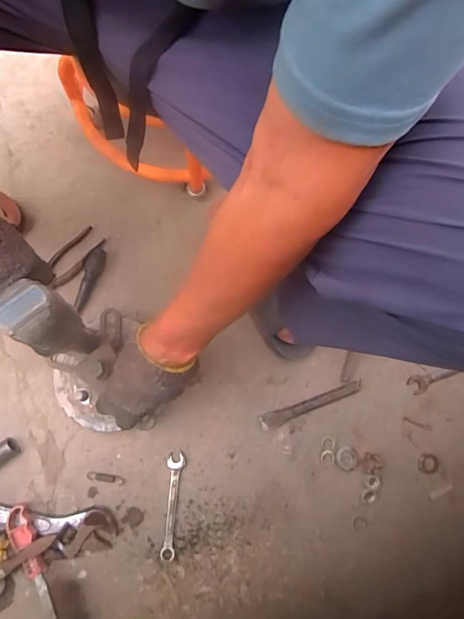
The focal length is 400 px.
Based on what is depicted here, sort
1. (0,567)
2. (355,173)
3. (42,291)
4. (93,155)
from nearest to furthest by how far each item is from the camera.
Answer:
(355,173), (42,291), (0,567), (93,155)

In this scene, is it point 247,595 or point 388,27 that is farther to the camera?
point 247,595

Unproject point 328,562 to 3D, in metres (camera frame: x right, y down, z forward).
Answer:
(0.139, 0.363, 0.570)

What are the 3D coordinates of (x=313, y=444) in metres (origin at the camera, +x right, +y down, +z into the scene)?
(0.126, 0.207, 0.610)

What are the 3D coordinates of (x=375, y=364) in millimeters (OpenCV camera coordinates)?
(230, 88, 636)

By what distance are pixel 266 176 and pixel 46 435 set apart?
0.54 metres

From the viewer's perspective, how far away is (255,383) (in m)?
0.63

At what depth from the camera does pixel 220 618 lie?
0.55 m

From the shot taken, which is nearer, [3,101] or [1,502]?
[1,502]

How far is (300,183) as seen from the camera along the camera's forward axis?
0.771 feet

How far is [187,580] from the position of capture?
561mm

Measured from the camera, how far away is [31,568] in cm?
53.9

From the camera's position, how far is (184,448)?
0.60 metres

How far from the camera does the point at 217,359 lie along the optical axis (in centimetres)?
63.8

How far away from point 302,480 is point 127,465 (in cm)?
26.4

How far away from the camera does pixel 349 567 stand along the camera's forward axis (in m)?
0.57

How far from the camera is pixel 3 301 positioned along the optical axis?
1.189 feet

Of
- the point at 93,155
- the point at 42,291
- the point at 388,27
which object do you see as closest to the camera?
the point at 388,27

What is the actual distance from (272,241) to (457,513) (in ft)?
1.90

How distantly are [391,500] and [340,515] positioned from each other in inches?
3.14

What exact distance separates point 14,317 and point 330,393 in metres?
0.45

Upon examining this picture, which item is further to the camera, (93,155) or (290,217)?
(93,155)

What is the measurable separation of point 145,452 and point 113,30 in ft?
1.72
